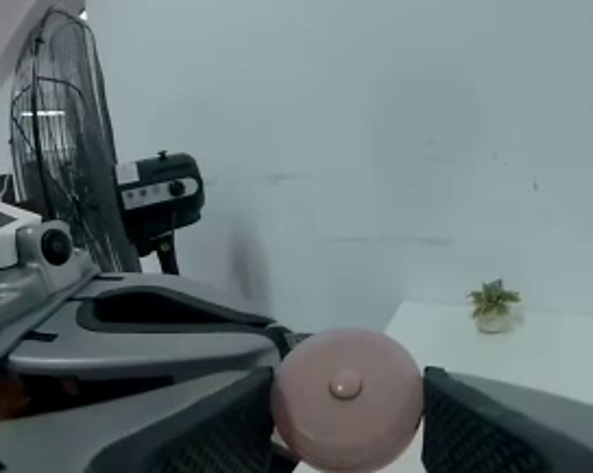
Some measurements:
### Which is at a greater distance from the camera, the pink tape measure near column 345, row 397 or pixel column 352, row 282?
Pixel column 352, row 282.

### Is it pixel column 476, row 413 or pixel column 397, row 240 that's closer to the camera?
Pixel column 476, row 413.

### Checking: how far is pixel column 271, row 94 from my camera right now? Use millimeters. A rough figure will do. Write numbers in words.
Seven hundred forty millimetres.

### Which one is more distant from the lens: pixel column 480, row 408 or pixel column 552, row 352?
Pixel column 552, row 352.

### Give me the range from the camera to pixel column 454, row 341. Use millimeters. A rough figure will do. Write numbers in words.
Five hundred twenty-one millimetres.

